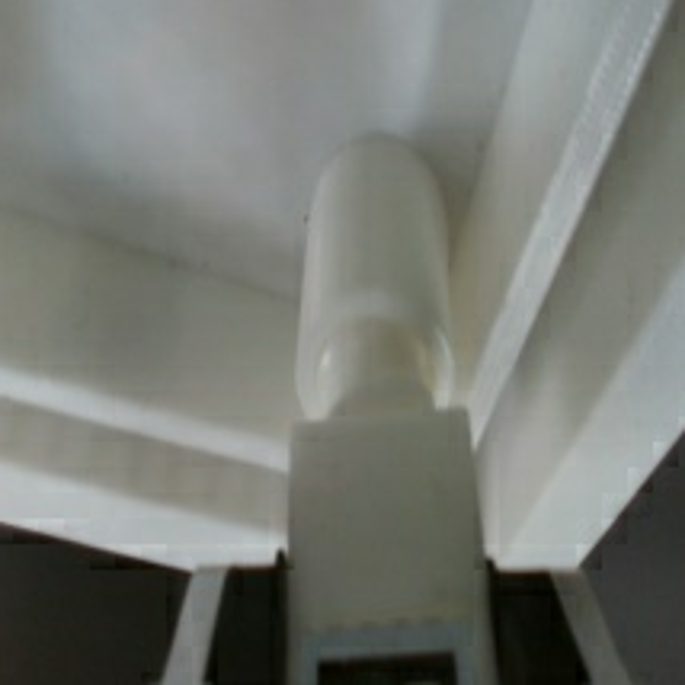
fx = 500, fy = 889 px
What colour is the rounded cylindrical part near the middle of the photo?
White or off-white
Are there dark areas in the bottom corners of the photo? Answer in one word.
Yes
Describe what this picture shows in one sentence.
A blurry close-up shows a pale cylindrical part between angled white panels with raised edges, with a block-shaped piece in front of it and dark areas along the bottom.
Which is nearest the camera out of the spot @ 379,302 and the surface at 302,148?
the spot @ 379,302
